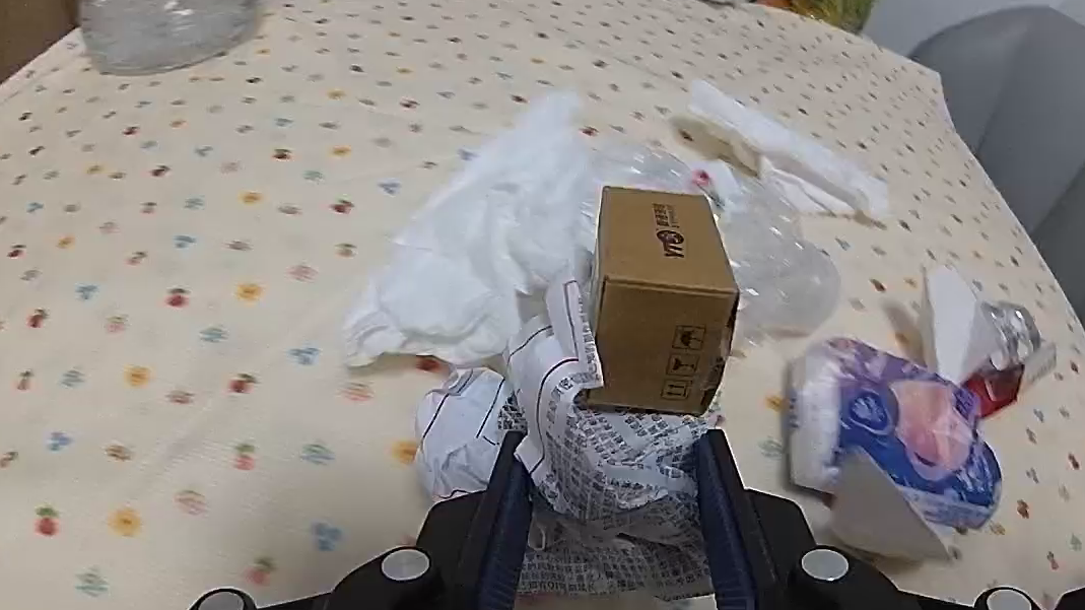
What's the depth to the flowered cloth (centimeters)? Answer in JSON. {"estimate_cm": 13.1}
how long is the small brown cardboard box at (664,294) actually, not in the image
Report lengths in centimeters. Answer in JSON. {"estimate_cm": 4.2}
Set the gripper width for the small brown cardboard box at (664,294): how wide is it (centimeters)? Answer in JSON. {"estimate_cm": 2.3}
In the actual world, the flowered cloth at (83,404) is how far from the small brown cardboard box at (664,294) (centimeters)? Answer in JSON. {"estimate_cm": 16.7}
